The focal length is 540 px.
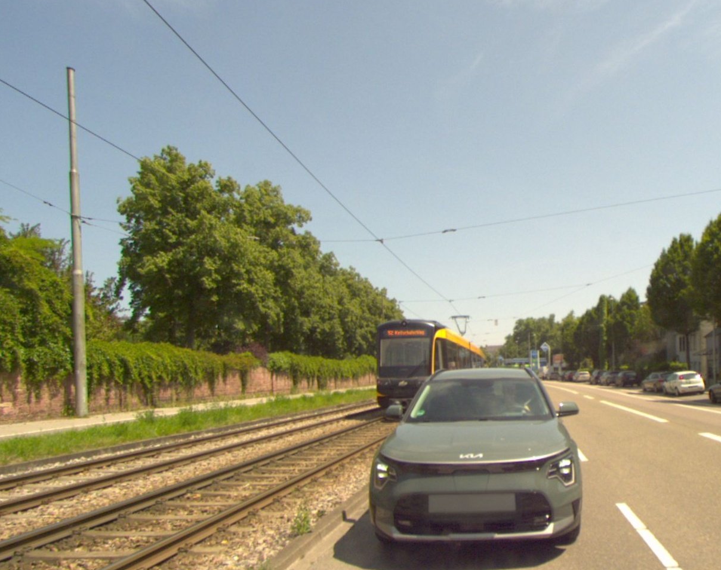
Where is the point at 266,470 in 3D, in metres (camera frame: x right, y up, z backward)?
(-1.59, -3.42, -10.38)

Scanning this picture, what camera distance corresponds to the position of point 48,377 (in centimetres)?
2044

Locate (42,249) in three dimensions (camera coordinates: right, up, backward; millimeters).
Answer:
(-15963, 1413, -35499)

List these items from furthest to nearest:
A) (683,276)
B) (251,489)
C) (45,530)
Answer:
(683,276) > (251,489) > (45,530)

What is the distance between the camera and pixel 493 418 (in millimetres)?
6880

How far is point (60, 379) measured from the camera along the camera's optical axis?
68.0ft

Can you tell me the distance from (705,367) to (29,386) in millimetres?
46512

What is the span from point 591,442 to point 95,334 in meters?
19.8

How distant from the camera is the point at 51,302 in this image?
20.8m

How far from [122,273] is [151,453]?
34.0 metres

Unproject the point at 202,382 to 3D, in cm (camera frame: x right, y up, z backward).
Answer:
(-719, -497, -2931)

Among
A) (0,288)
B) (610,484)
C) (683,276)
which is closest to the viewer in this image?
(610,484)

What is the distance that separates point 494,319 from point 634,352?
1168 inches

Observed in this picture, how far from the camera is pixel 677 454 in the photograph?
850 cm

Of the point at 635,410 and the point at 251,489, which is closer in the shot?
the point at 251,489

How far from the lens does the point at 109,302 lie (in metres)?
36.8

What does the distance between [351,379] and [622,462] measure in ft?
163

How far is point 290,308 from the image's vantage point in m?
48.8

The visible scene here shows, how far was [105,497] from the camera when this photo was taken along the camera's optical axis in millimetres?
9080

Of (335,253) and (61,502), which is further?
(335,253)

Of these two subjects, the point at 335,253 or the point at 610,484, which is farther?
the point at 335,253

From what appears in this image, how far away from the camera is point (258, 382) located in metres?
35.7

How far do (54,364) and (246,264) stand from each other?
1651 cm
